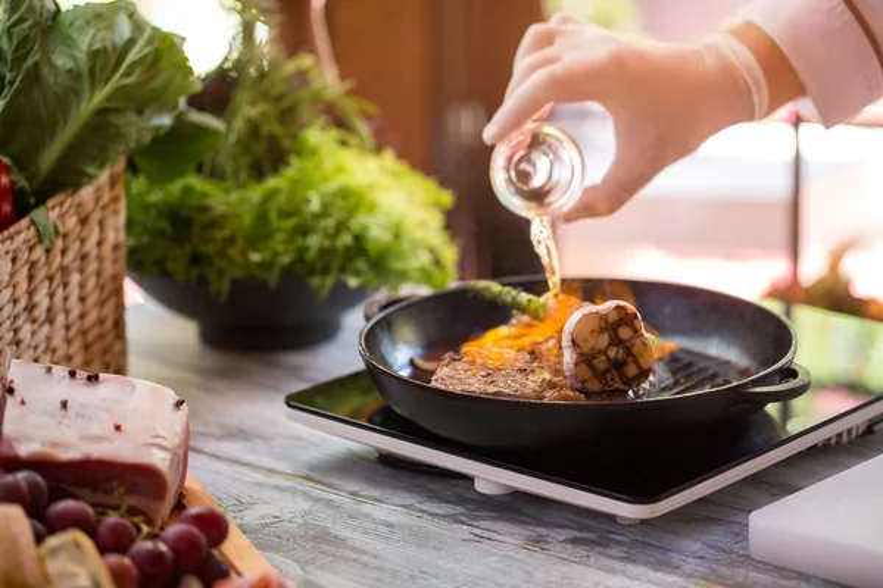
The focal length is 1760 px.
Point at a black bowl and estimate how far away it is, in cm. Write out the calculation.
Pixel: (258, 312)
Opposite edges: (131, 277), (364, 300)
Apparent size = sqrt((364 - 131)**2 + (300 - 277)**2) = 234 px
Actual size ~ 18.4 cm
Depth = focal length * actual size / apparent size = 1760 * 18.4 / 234 = 138.4 cm
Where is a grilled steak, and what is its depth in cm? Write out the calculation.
Pixel: (508, 374)
Opposite edges: (436, 371), (582, 394)
Apparent size = sqrt((582 - 436)**2 + (394 - 371)**2) = 148 px
Actual size ~ 9.1 cm
Depth = focal length * actual size / apparent size = 1760 * 9.1 / 148 = 108.2 cm
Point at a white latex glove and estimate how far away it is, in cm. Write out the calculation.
Pixel: (633, 97)
Opposite edges: (506, 91), (766, 103)
Apparent size = sqrt((766 - 506)**2 + (103 - 91)**2) = 260 px
Actual size ~ 18.2 cm
Depth = focal length * actual size / apparent size = 1760 * 18.2 / 260 = 123.2 cm
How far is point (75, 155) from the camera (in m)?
1.195
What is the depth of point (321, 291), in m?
1.368
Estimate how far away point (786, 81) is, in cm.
125.2
